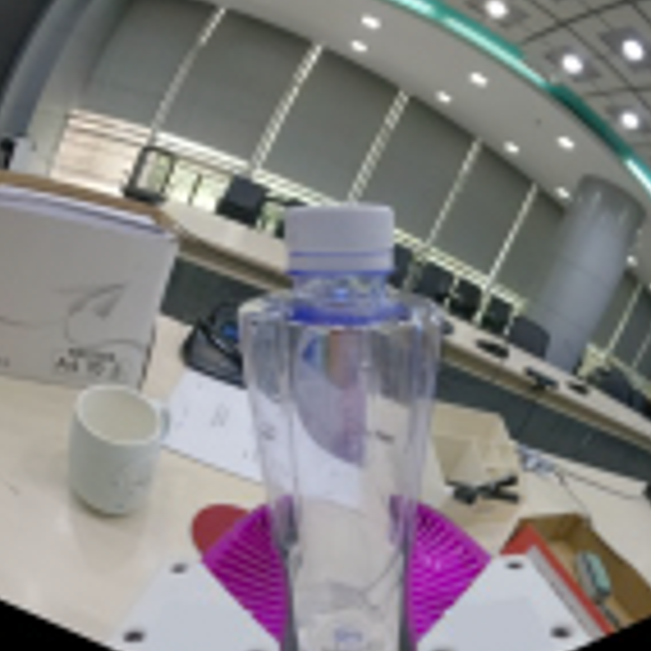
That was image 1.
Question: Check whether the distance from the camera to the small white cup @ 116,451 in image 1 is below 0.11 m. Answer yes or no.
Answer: no

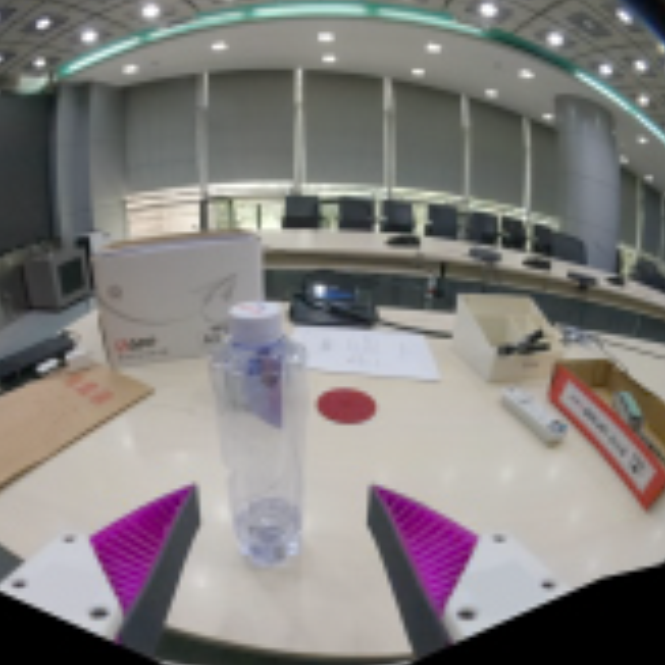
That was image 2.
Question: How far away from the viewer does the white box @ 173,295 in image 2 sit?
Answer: 0.59 m

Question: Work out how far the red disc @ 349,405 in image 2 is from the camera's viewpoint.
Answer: 0.53 m

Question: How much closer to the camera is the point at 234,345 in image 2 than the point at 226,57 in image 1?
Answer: 3.80 m

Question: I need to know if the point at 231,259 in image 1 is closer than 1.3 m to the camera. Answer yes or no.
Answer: no

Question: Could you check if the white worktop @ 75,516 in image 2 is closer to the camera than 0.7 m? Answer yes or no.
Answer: yes

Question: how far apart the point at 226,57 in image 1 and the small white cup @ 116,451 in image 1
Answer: 5.18 m

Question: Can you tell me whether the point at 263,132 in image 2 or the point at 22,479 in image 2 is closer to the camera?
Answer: the point at 22,479 in image 2

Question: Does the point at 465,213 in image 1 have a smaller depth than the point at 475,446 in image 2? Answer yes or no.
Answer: no

